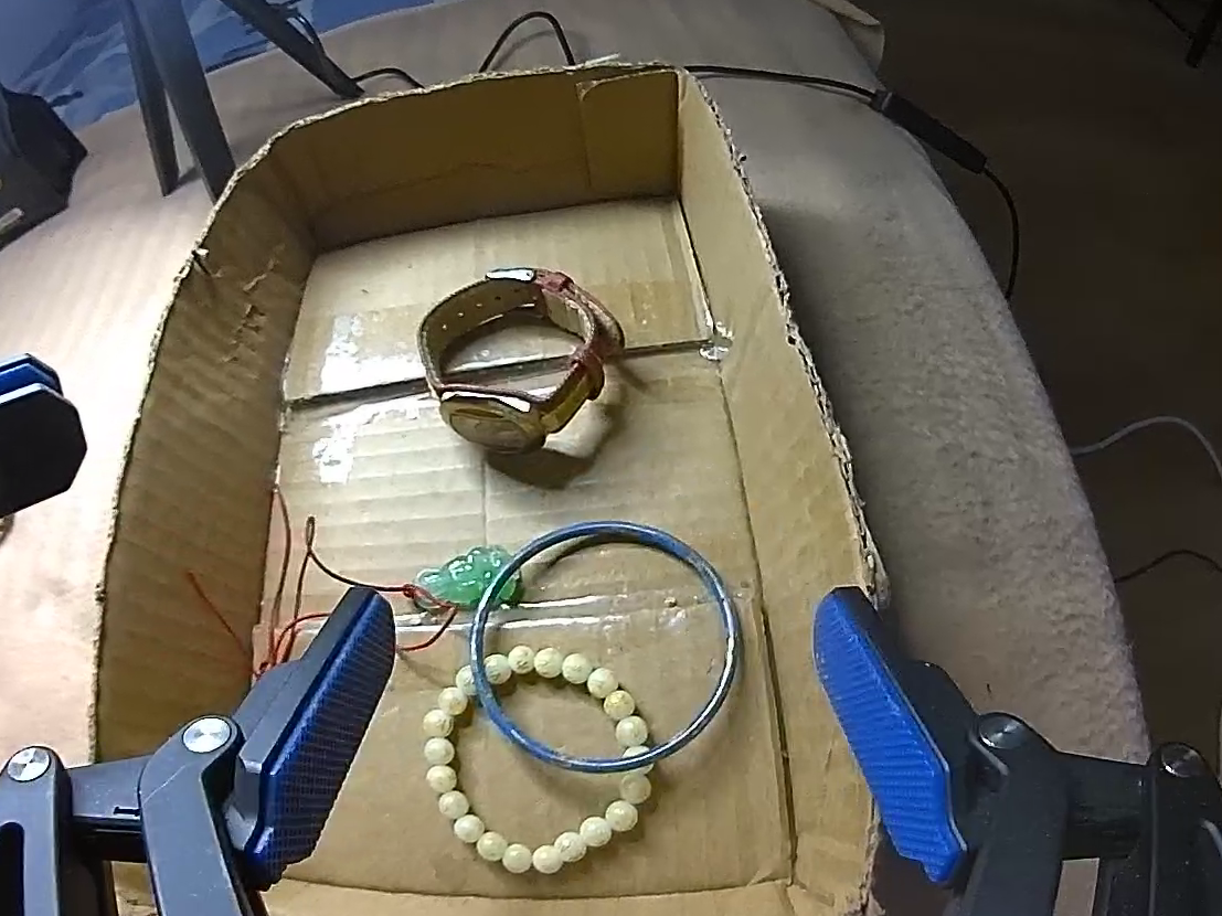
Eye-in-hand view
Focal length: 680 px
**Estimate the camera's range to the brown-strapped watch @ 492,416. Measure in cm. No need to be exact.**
20 centimeters

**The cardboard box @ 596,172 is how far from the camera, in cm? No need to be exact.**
25 centimeters

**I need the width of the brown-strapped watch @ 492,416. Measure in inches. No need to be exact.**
2 inches

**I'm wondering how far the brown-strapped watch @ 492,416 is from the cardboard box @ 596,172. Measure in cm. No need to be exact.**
11 centimeters

